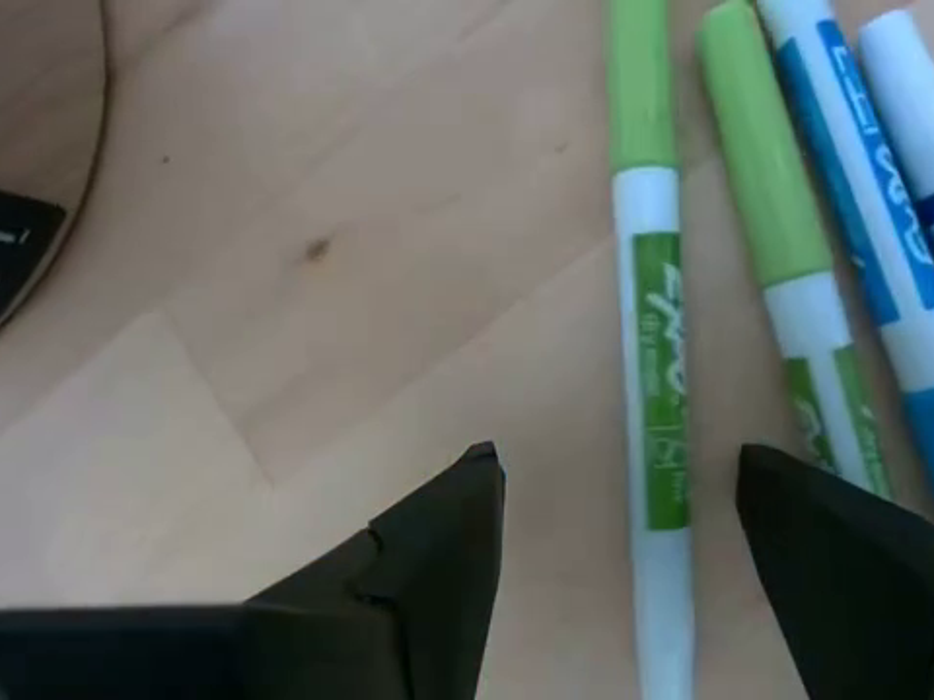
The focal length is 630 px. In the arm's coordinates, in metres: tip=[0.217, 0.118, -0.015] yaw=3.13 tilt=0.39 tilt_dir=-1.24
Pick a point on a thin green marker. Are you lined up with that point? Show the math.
Thin green marker: pixel (650, 370)
Going straight down, the gripper lands at: (617, 465)
Gap right in the picture ≈ 0.006 m
Gap up in the picture ≈ 0.017 m
Picture right, in the arm's axes = (cos(yaw), sin(yaw)) = (cos(3.13), sin(3.13)) = (-1.000, 0.012)
Picture up, in the arm's axes = (-sin(yaw), cos(yaw)) = (-0.012, -1.000)
Move = gap right × picture right + gap up × picture up = 0.006 × (-1.000, 0.012) + 0.017 × (-0.012, -1.000) = (-0.006, -0.017) m
Target = tip + move = (0.217, 0.118) + (-0.006, -0.017) = (0.211, 0.101) m
Distance to move = √((-0.006)² + (-0.017)²) = 0.018 m
Lined up (within 0.02 m)? 0.018 < 0.02, so yes
